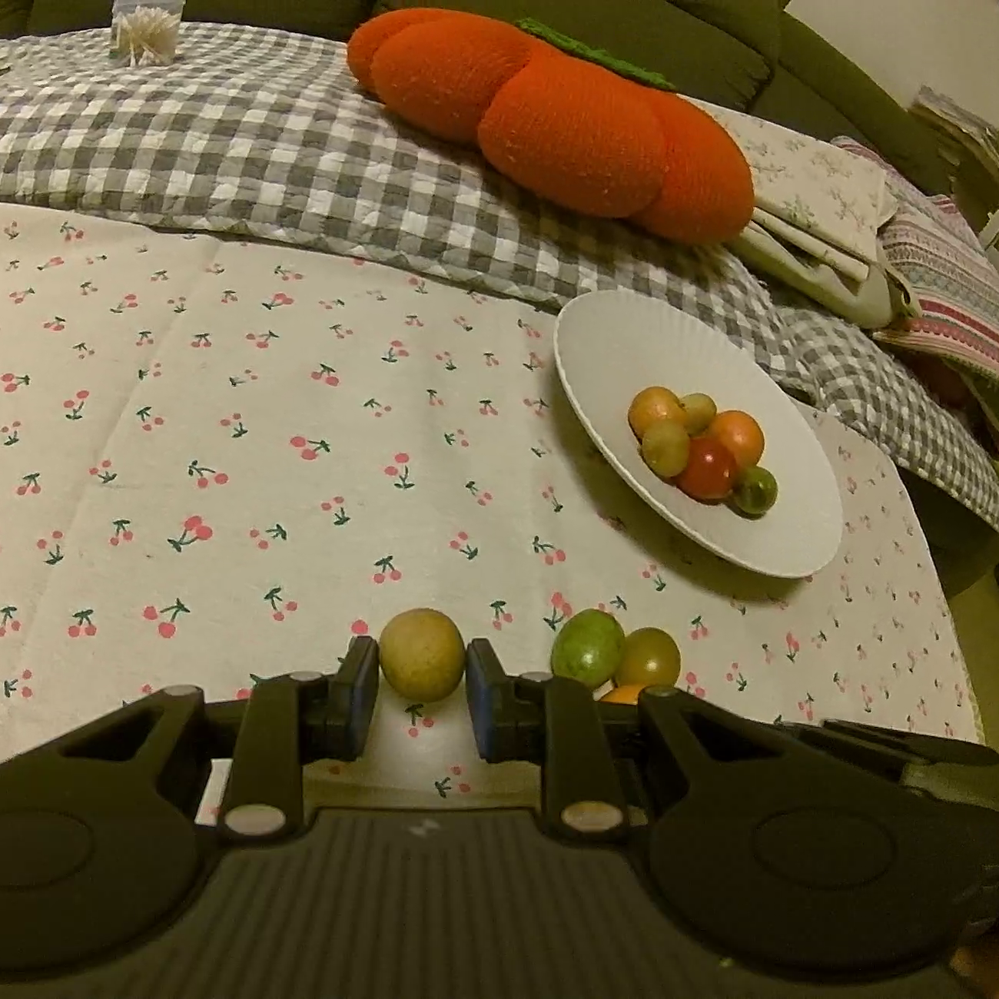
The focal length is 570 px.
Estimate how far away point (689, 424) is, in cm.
31.6
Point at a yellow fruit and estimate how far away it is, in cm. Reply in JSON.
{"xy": [654, 403], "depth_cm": 29.2}
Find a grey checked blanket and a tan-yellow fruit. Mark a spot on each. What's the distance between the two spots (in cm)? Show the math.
Grey checked blanket: at (257, 137), depth ≈ 30.2 cm
Tan-yellow fruit: at (419, 643), depth ≈ 14.5 cm
Difference across the image ≈ 30.0 cm
Depth difference = 30.2 − 14.5 = 15.7 cm
Total distance = √(difference across the image² + depth difference²) = √(30.0² + 15.7²) = 33.9 cm
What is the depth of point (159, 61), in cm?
35.9
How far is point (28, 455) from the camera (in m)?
0.20
